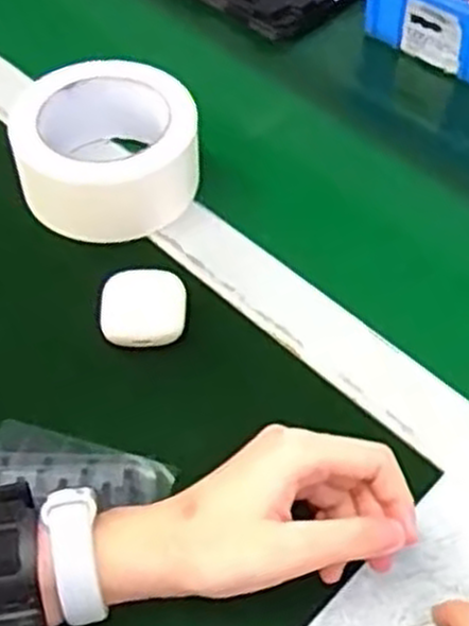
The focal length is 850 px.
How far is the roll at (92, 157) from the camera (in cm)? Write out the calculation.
Edge pixels: (10, 151), (199, 151)
Physical span ≈ 11.8 cm
Span in pixels = 199 - 10 = 189 px
Depth = focal length * physical span / span in pixels = 850 * 11.8 / 189 = 53.1 cm
